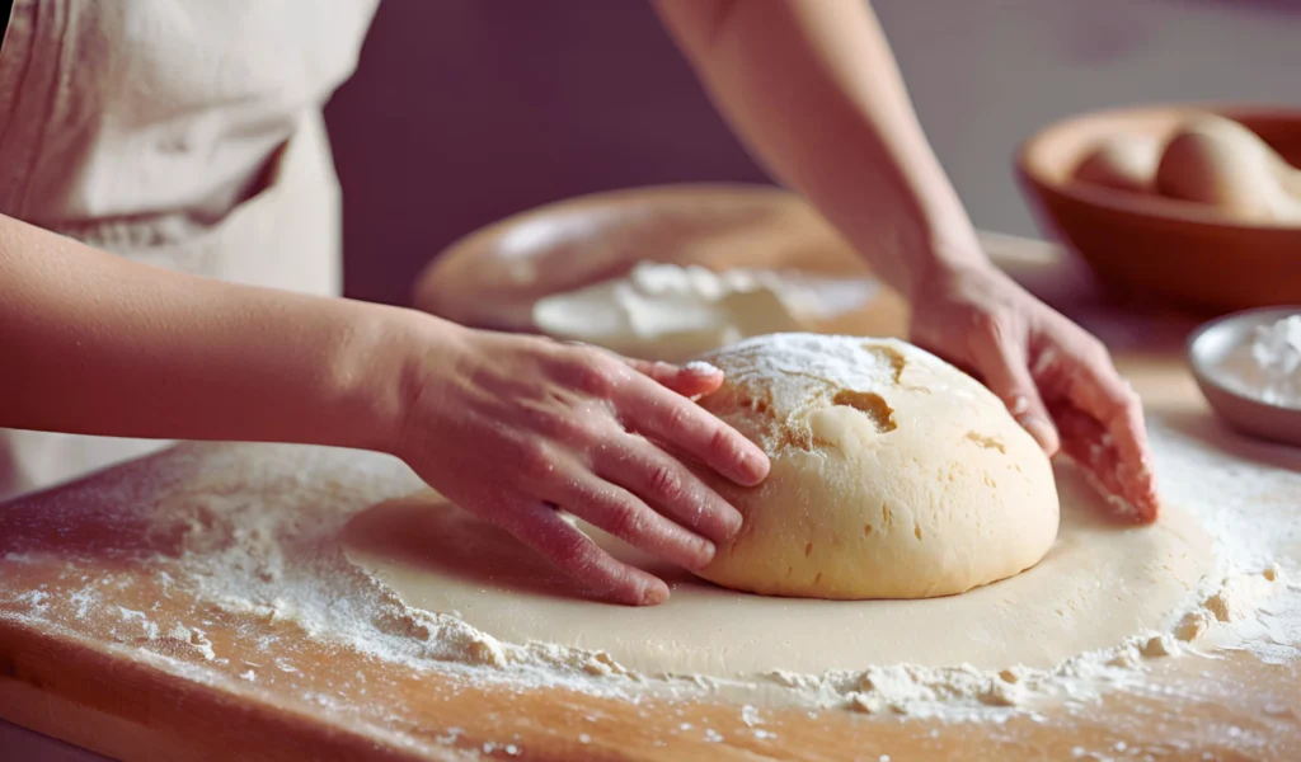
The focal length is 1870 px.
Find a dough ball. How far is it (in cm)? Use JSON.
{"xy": [874, 474], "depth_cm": 83.9}
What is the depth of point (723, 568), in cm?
83.7
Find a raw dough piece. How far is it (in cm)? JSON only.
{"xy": [794, 630], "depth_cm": 80.3}
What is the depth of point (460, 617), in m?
0.81
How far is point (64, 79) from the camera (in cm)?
88.6
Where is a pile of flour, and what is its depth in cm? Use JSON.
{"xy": [694, 309], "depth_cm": 121.2}
